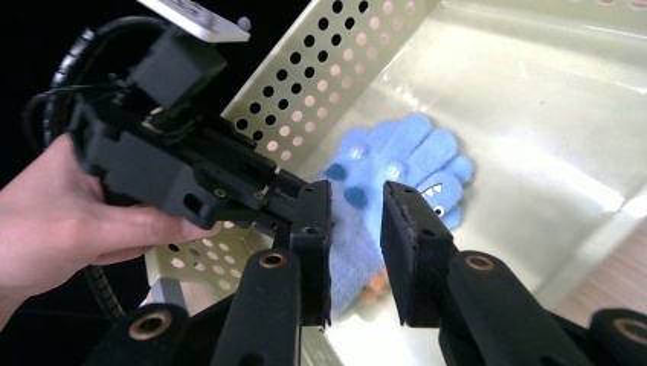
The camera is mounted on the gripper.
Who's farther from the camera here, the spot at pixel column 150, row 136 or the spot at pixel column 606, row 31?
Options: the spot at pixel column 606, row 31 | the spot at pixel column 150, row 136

the spot at pixel column 606, row 31

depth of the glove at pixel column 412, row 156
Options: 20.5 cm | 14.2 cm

20.5 cm

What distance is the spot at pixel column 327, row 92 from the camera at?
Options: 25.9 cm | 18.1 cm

25.9 cm

